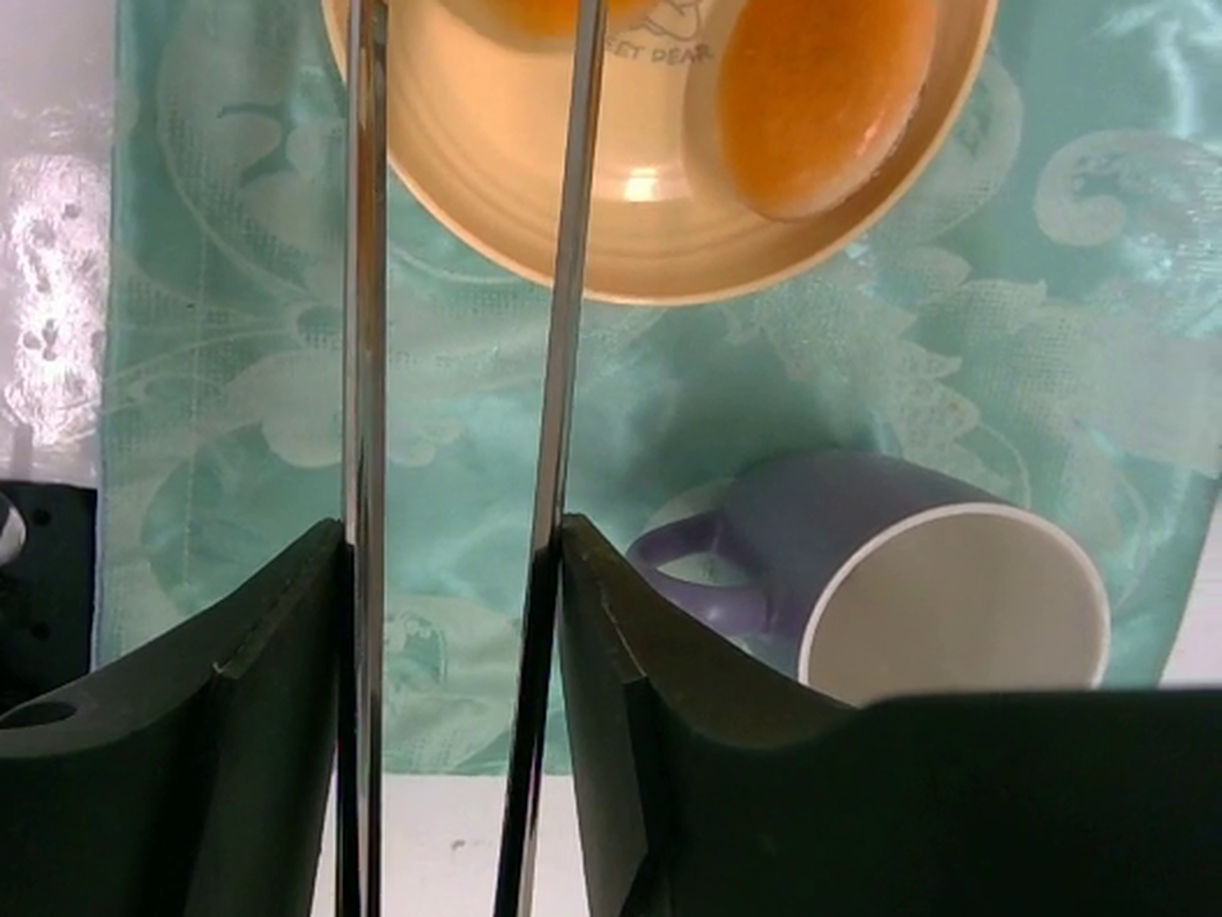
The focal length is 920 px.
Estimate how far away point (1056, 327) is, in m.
0.316
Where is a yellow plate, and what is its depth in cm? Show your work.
Pixel: (477, 107)
Opposite edges: (606, 63), (966, 94)
Apparent size = √((966 − 606)² + (94 − 63)²) = 361 px
Actual size ≈ 10.8 cm
Distance = focal length × actual size / apparent size = 920 × 10.8 / 361 = 27.5 cm
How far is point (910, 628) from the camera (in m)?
0.279
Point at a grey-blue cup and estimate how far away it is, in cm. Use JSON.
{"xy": [901, 582], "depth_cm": 29.4}
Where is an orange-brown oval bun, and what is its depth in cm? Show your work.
Pixel: (829, 54)
Opposite edges: (732, 32), (914, 100)
Apparent size = √((914 − 732)² + (100 − 32)²) = 194 px
Actual size ≈ 5.6 cm
Distance = focal length × actual size / apparent size = 920 × 5.6 / 194 = 26.6 cm
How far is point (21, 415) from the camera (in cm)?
29.4
